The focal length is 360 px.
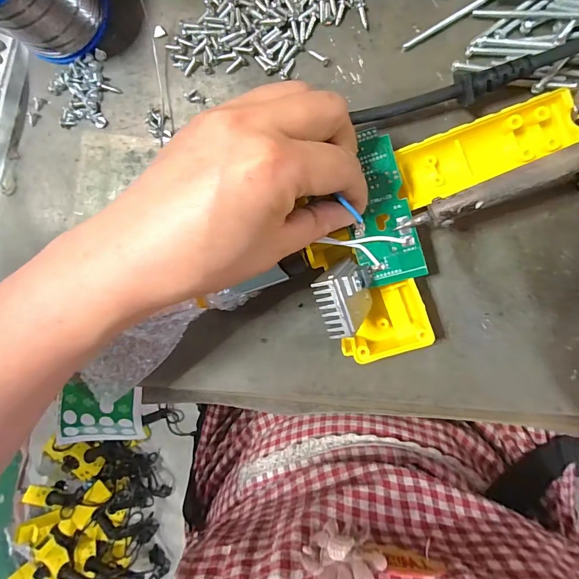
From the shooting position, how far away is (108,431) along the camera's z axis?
0.881 feet

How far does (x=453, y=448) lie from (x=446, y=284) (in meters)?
0.16

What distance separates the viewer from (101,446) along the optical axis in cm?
104.7

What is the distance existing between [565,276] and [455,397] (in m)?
0.10

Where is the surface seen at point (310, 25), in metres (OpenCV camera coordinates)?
(0.013, -0.161, 0.196)

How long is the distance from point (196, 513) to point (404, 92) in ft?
1.30

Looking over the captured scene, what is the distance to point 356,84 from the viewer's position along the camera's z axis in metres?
0.20

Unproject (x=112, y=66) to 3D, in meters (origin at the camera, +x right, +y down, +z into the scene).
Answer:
(-0.118, -0.149, 0.214)

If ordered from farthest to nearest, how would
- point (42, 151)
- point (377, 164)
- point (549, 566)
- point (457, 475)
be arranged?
point (457, 475), point (42, 151), point (549, 566), point (377, 164)

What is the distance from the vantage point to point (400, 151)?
0.607 feet

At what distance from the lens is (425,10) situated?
19.2cm

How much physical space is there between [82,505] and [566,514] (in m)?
1.11

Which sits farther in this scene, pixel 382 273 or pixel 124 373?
pixel 124 373

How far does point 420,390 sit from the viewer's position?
0.756 feet

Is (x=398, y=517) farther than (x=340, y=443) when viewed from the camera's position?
No

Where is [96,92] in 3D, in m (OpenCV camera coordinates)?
(-0.128, -0.131, 0.215)

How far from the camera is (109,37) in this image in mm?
211

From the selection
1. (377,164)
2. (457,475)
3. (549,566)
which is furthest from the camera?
(457,475)

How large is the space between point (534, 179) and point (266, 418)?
11.45 inches

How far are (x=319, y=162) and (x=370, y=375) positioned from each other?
0.490ft

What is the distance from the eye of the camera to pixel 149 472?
1.11 m

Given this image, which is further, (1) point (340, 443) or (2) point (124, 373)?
(1) point (340, 443)

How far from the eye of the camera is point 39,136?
0.736 ft
